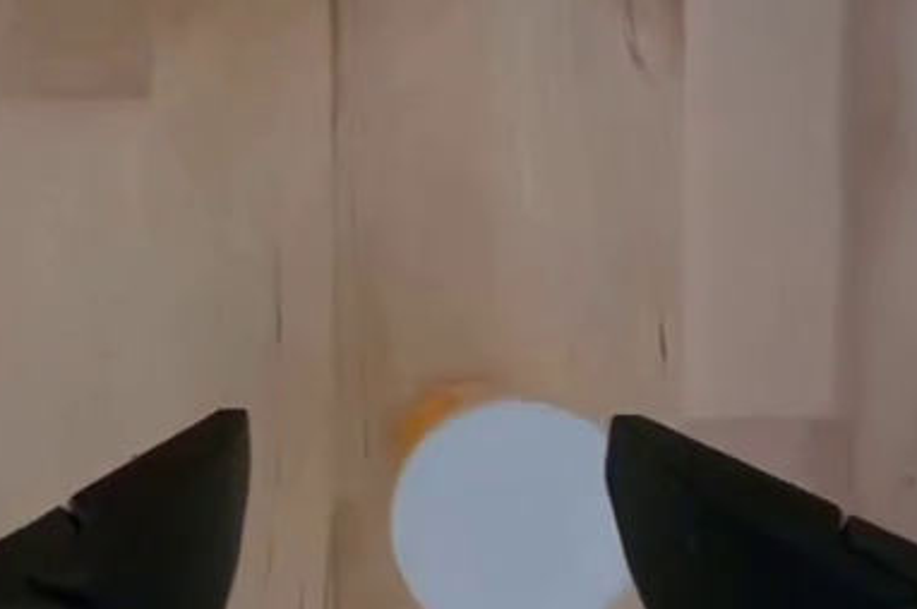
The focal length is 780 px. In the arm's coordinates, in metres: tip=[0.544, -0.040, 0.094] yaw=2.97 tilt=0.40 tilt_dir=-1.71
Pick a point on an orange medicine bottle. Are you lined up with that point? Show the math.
Orange medicine bottle: at (507, 519)
Where the gripper would land: (433, 438)
Offset right in the image ≈ 0.013 m
Offset up in the image ≈ -0.014 m
Image right, in the arm's axes = (cos(yaw), sin(yaw)) = (cos(2.97), sin(2.97)) = (-0.985, 0.171)
Image up, in the arm's axes = (-sin(yaw), cos(yaw)) = (-0.171, -0.985)
Move = offset right · image right + offset up · image up = 0.013 · (-0.985, 0.171) + (-0.014) · (-0.171, -0.985) = (-0.010, 0.016) m
New position = tip + move = (0.544, -0.040) + (-0.010, 0.016) = (0.534, -0.024) m
Length of the move = √((-0.010)² + 0.016²) = 0.019 m
Lined up (within 0.02 m)? 0.019 < 0.02, so yes
